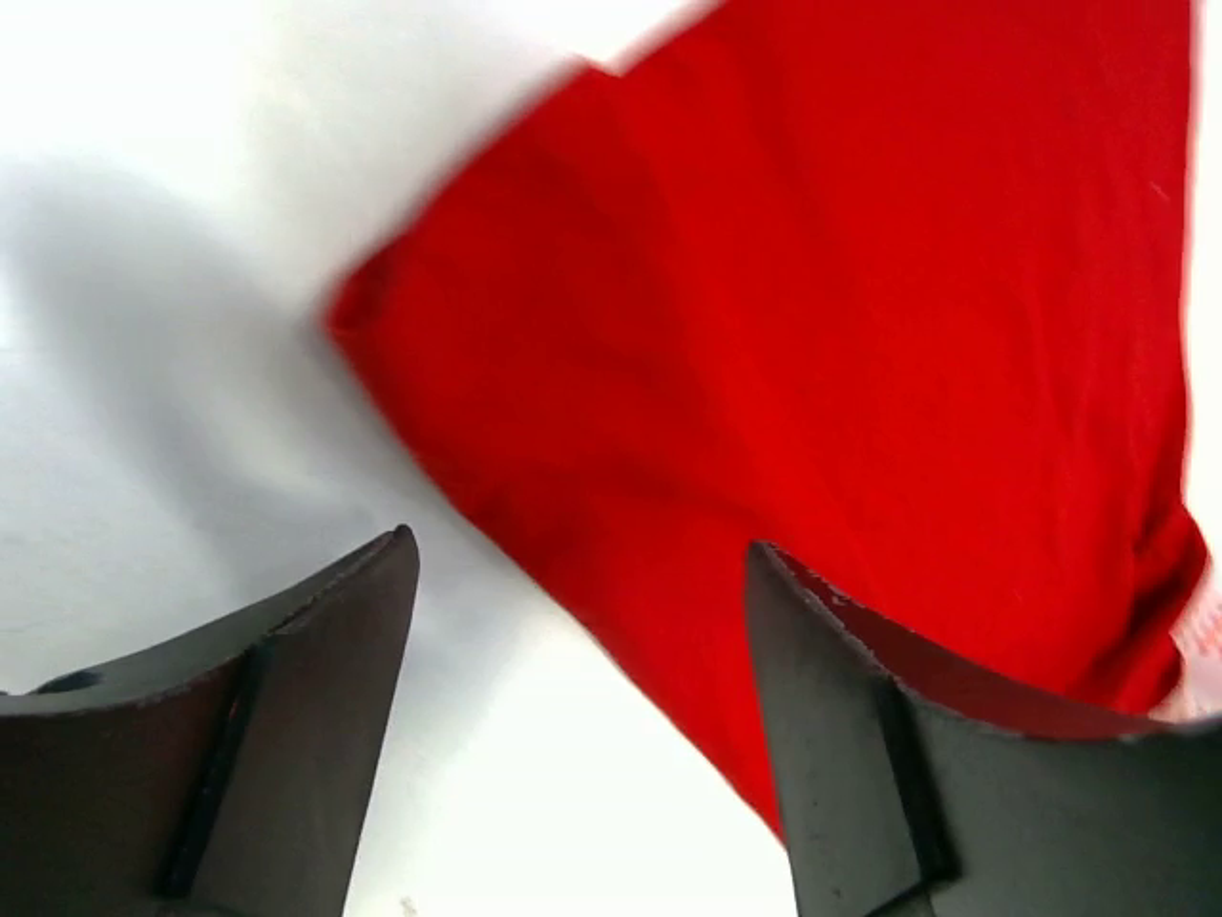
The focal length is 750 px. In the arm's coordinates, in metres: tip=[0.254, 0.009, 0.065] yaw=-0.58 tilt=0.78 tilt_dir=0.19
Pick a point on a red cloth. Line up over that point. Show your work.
Red cloth: pixel (821, 285)
Spot straight below the gripper: (464, 468)
Offset right in the picture ≈ 0.122 m
Offset up in the picture ≈ 0.038 m
Picture right, in the arm's axes = (cos(yaw), sin(yaw)) = (cos(-0.58), sin(-0.58)) = (0.836, -0.548)
Picture up, in the arm's axes = (-sin(yaw), cos(yaw)) = (0.548, 0.836)
Move = offset right × picture right + offset up × picture up = 0.122 × (0.836, -0.548) + 0.038 × (0.548, 0.836) = (0.123, -0.035) m
New position = tip + move = (0.254, 0.009) + (0.123, -0.035) = (0.377, -0.026) m
Distance to move = √(0.123² + (-0.035)²) = 0.128 m
Lined up to begin with (within 0.02 m)? 0.128 ≥ 0.02, so no
